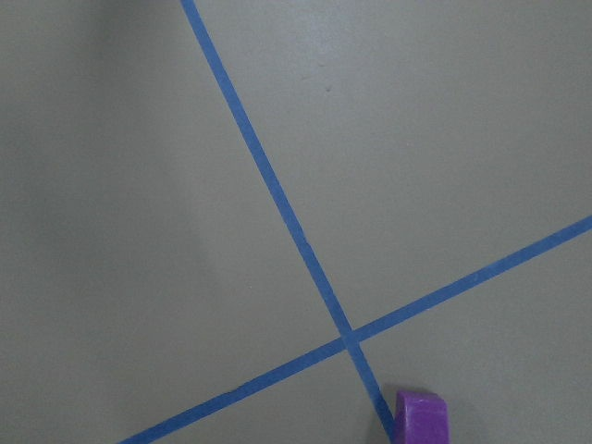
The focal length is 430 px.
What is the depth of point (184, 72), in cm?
35.0
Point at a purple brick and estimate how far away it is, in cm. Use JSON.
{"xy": [420, 413], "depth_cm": 29.8}
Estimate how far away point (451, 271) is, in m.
0.335
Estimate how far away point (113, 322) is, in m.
0.328
